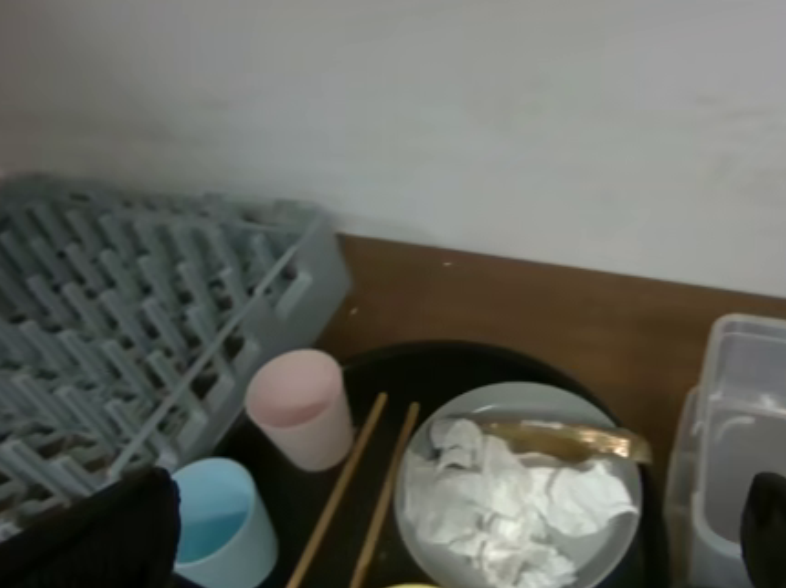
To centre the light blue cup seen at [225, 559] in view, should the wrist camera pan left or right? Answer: left
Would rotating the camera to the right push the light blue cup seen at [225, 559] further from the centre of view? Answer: yes
